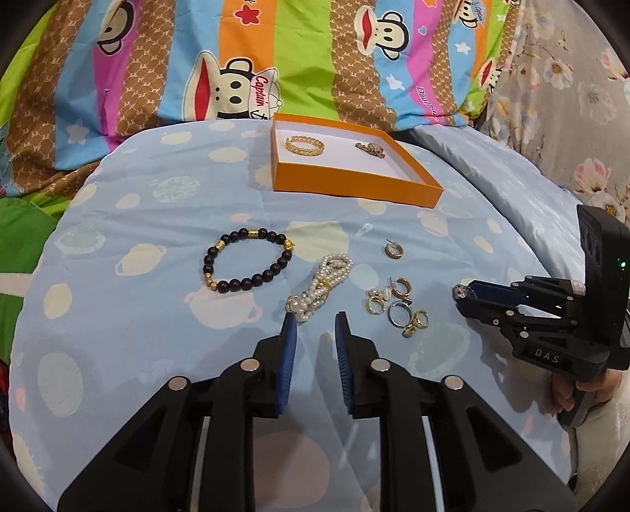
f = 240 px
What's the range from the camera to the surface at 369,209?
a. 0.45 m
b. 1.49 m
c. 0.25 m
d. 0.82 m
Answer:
c
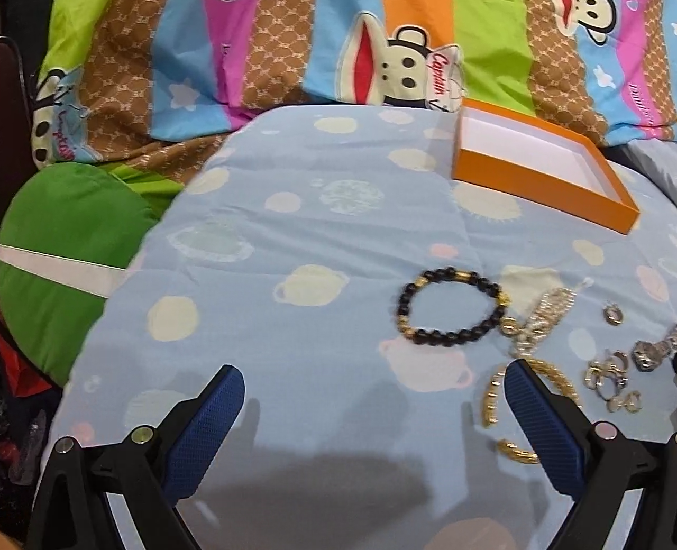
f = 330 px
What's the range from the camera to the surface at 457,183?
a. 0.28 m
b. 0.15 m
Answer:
a
